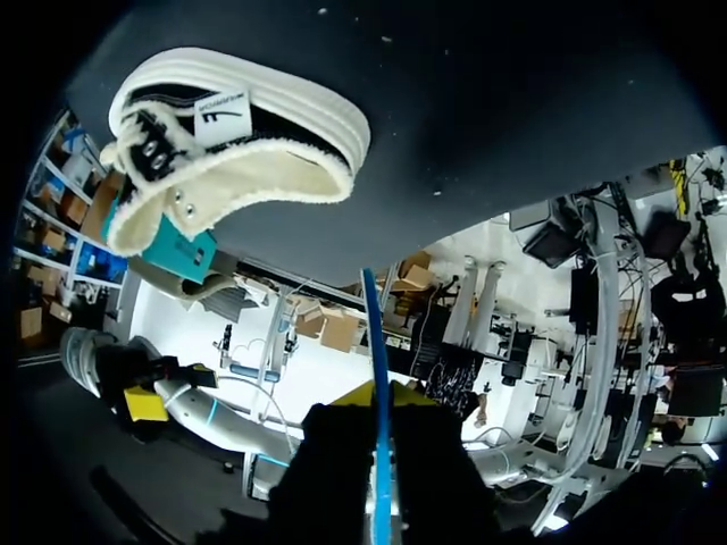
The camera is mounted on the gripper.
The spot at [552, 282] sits 178 cm from the camera.
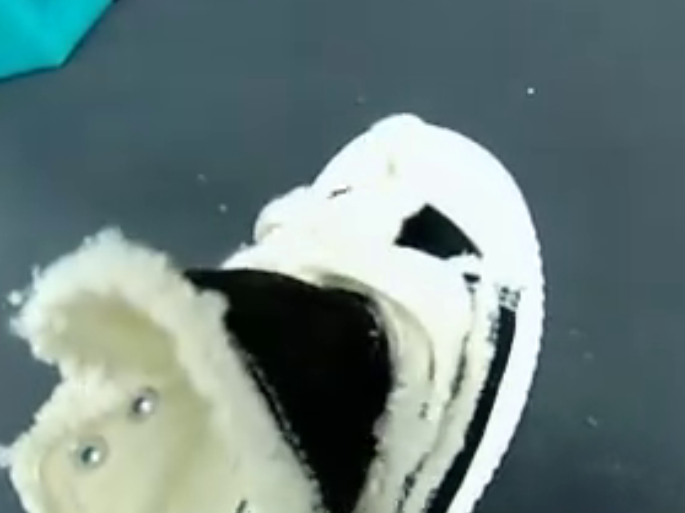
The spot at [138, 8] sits 36 cm from the camera.
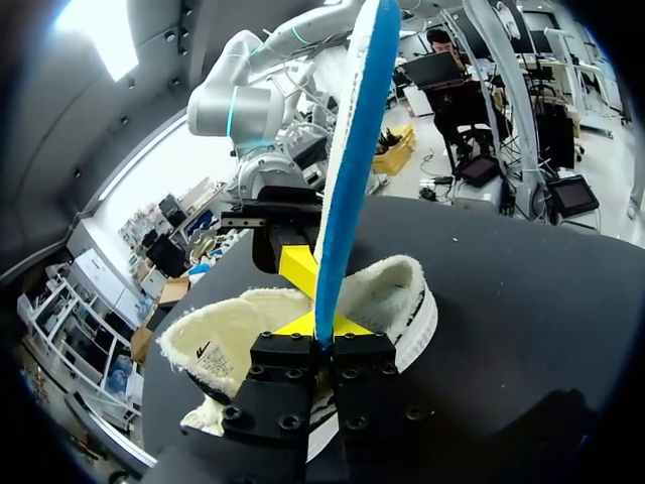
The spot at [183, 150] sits 349 cm from the camera.
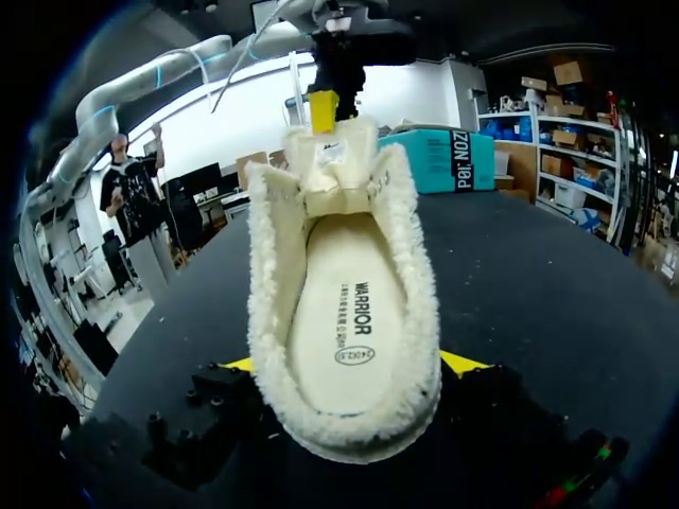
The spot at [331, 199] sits 16 cm from the camera.
